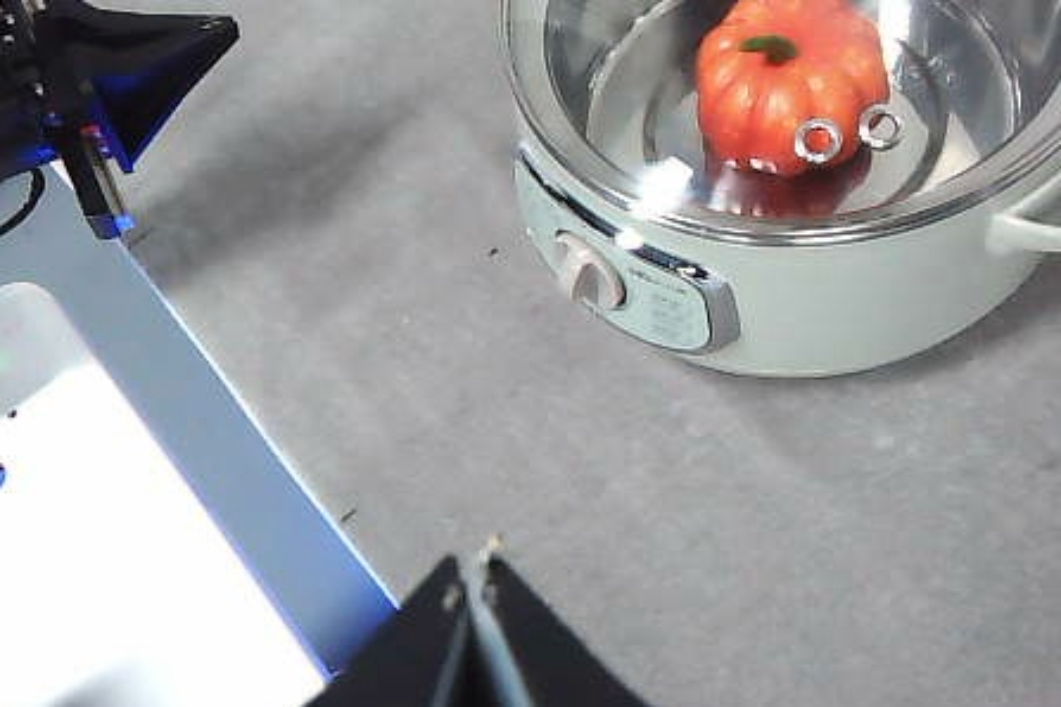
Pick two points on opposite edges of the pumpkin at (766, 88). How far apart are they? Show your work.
Physical size ≈ 7.8 cm
Edges: (697, 94), (889, 78)
Apparent size = √((889 − 697)² + (94 − 78)²) = 193 px
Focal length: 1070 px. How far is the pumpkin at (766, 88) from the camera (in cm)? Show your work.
Distance = focal length × physical size ÷ apparent size = 1070 × 7.8 ÷ 193 = 43.2 cm
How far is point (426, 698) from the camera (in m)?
0.09
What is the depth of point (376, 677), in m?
0.10
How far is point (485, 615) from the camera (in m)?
0.11
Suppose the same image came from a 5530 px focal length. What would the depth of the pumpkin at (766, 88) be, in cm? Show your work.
Distance = focal length × physical size ÷ apparent size = 5530 × 7.8 ÷ 193 = 223.5 cm
